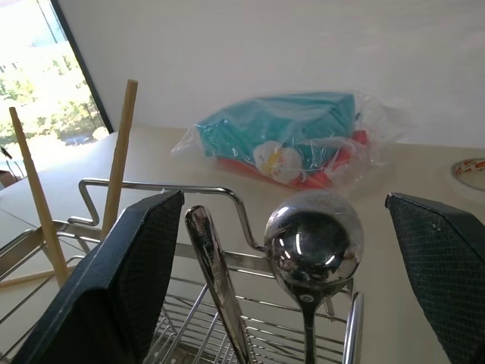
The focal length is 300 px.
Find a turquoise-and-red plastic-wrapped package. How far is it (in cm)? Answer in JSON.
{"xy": [292, 136], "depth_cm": 42.1}
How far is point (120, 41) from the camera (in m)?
0.894
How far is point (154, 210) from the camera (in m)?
0.078
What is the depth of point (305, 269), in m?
0.107
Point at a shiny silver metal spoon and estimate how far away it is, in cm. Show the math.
Pixel: (312, 246)
Edges: (282, 286), (360, 258)
Apparent size = sqrt((360 - 282)^2 + (286 - 258)^2) = 83 px
Real size: about 3.1 cm
Distance from the camera = focal length * real size / apparent size = 300 * 3.1 / 83 = 11.2 cm
